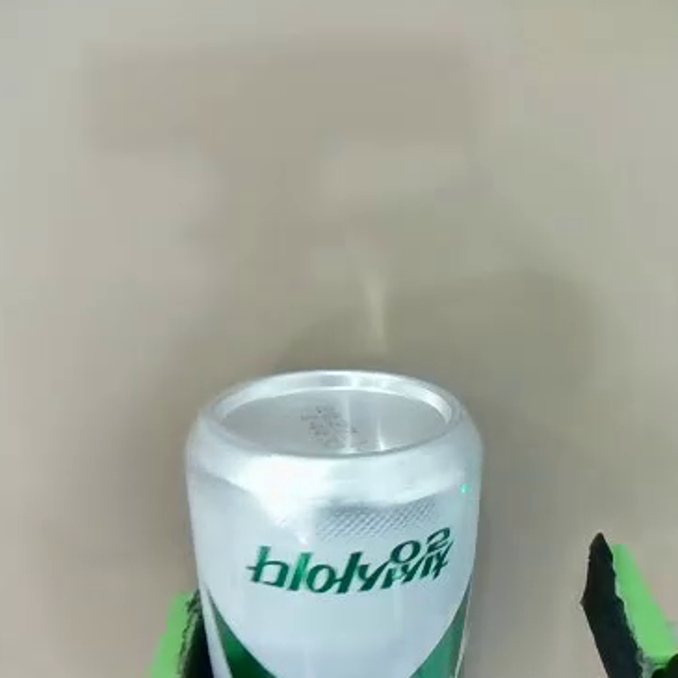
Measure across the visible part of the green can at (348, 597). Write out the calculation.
True size ≈ 4.5 cm
Endpoints: (203, 616), (470, 583)
Apparent size = √((470 − 203)² + (616 − 583)²) = 269 px
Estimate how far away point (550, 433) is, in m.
0.149
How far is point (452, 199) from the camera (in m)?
0.129
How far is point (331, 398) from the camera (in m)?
0.118
